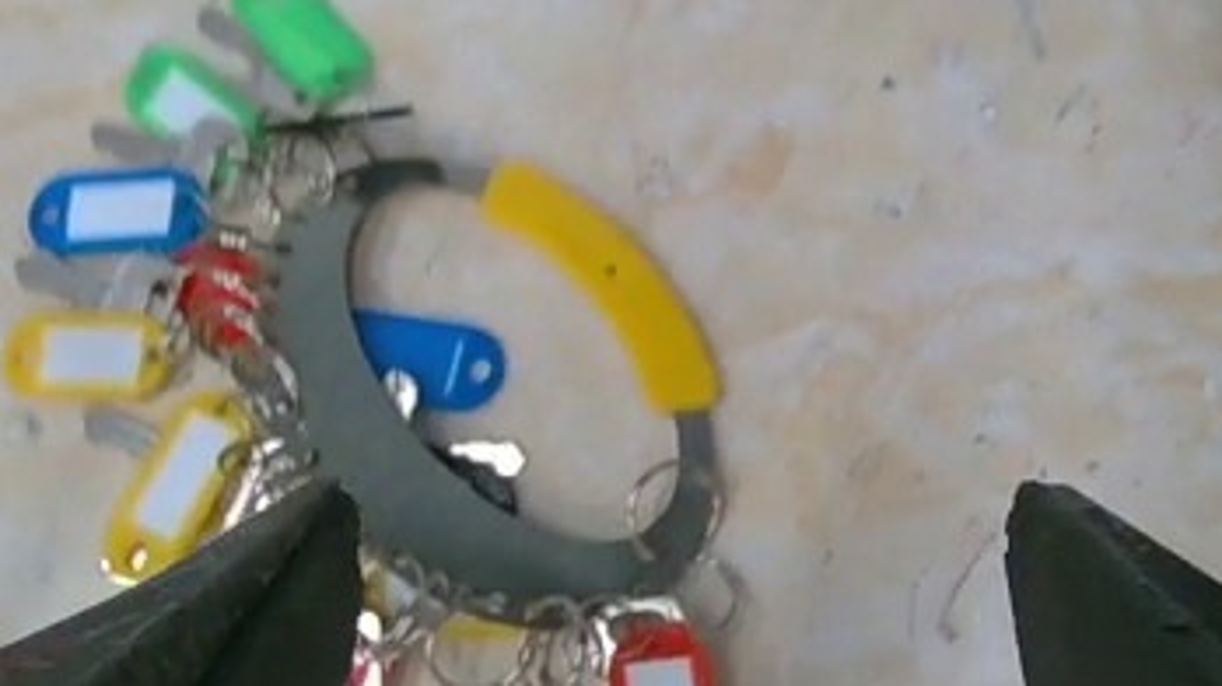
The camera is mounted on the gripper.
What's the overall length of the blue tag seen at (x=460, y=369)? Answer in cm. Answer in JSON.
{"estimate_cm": 3.4}
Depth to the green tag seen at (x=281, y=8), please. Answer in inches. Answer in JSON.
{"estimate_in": 14.5}
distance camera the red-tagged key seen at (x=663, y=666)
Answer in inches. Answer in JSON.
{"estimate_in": 11.4}
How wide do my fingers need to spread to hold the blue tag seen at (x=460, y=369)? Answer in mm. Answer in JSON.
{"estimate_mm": 22}
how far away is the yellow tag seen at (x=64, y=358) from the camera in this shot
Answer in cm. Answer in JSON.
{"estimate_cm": 34.6}
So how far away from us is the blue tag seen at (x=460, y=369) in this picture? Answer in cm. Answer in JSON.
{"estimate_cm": 32.9}
